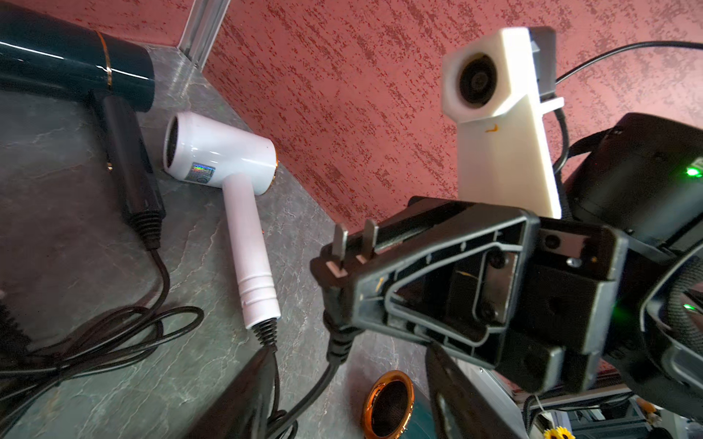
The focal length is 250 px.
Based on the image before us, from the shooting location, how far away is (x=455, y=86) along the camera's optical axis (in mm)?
120

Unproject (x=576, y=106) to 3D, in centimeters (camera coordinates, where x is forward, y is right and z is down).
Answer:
(35.3, 32.7, -15.0)

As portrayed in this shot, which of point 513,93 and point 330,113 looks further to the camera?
point 330,113

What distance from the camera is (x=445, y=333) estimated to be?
97 mm

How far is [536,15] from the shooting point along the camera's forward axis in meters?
0.328

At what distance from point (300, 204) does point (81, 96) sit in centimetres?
27.6

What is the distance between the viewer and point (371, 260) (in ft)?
0.273

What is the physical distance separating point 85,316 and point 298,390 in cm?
19.4

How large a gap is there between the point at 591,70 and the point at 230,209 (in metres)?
0.498

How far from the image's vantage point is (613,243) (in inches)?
3.60

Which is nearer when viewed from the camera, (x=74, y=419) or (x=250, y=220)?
(x=74, y=419)

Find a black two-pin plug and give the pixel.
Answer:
(342, 259)

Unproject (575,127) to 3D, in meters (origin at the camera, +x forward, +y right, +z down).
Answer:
(0.363, 0.334, -0.126)

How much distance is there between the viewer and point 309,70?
43.9cm

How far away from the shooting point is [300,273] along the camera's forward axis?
0.351 meters

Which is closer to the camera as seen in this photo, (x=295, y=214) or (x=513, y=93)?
(x=513, y=93)

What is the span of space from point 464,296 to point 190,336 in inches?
9.26

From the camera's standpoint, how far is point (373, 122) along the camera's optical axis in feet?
1.455
